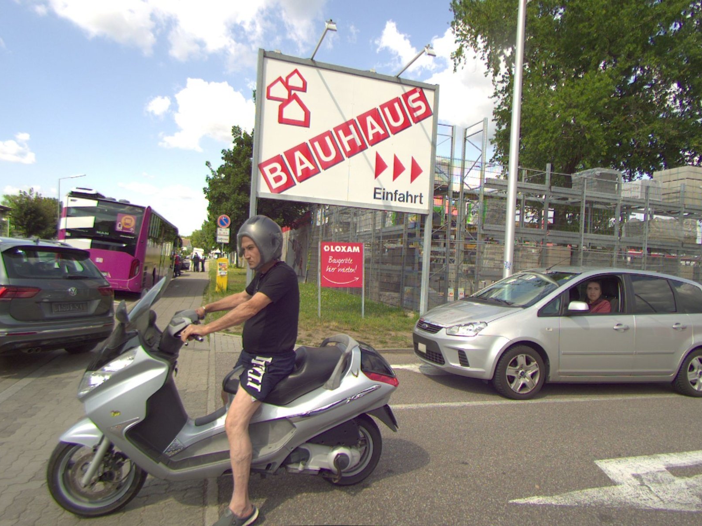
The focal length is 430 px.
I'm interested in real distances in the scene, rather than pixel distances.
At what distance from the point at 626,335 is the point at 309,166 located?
21.2 ft

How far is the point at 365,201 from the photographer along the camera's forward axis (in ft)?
31.9

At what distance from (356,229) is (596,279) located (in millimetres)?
10815

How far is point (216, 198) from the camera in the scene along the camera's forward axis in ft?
77.2

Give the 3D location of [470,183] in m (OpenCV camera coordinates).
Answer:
(3.16, -2.02, 11.53)

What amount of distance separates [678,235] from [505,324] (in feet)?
45.6

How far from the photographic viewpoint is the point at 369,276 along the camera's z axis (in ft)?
48.8

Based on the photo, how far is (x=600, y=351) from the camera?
5.34m

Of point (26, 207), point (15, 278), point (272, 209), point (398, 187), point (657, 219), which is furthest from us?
point (26, 207)

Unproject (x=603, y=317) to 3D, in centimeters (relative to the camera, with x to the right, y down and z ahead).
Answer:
(315, 65, 548)

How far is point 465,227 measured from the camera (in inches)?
531

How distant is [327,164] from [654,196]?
11695mm

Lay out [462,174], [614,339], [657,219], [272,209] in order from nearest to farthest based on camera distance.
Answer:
[614,339] → [462,174] → [657,219] → [272,209]

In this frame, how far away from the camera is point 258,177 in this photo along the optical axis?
353 inches

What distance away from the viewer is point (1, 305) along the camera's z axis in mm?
4768

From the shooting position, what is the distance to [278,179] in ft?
29.9

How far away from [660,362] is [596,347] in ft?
3.41

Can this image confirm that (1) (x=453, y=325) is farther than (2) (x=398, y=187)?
No

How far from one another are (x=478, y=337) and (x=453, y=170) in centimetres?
720

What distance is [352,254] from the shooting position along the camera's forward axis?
1001 centimetres

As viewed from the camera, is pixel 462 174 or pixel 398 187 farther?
pixel 462 174

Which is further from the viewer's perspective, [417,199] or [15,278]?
[417,199]

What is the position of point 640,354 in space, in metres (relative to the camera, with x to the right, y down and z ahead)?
(3.66, 1.11, 5.58)
